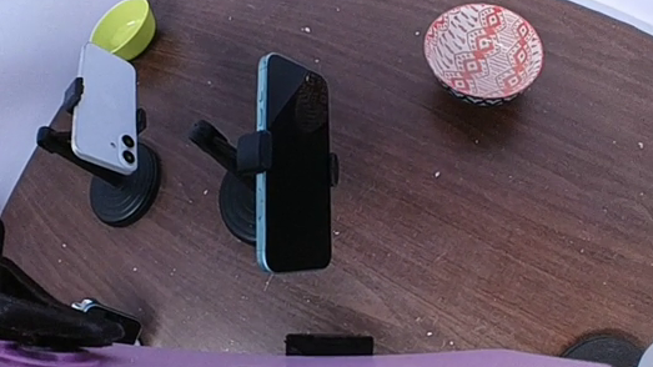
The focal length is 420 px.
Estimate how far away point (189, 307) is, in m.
0.426
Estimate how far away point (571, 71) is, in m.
0.396
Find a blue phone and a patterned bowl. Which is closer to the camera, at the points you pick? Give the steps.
Blue phone: pixel (294, 191), depth ≈ 28.0 cm
Patterned bowl: pixel (485, 54), depth ≈ 41.5 cm
Comparison: 28.0 < 41.5
Answer: blue phone
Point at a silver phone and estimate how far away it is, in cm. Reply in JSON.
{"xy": [105, 112], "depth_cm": 36.4}
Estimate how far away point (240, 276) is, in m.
0.422
